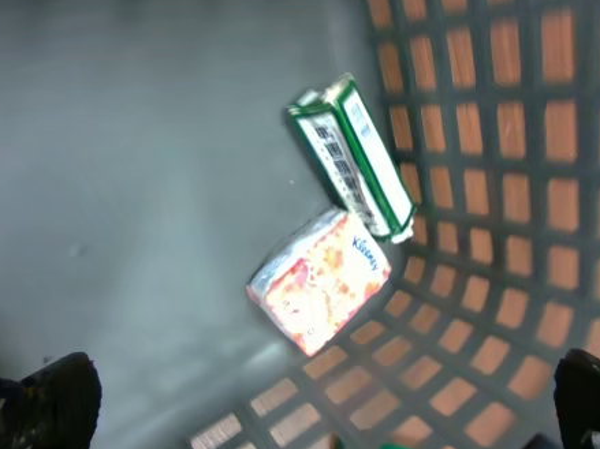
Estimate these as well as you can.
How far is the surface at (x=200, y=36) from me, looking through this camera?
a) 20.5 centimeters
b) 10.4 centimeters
a
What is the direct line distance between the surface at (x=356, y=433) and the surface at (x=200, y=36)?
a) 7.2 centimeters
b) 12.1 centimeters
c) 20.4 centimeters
c
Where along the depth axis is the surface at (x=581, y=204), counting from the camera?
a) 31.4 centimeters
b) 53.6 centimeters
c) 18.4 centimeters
c
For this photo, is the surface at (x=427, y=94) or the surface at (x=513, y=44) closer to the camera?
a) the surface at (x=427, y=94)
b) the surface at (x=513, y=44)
b
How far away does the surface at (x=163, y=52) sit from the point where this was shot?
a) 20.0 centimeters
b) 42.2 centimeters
a
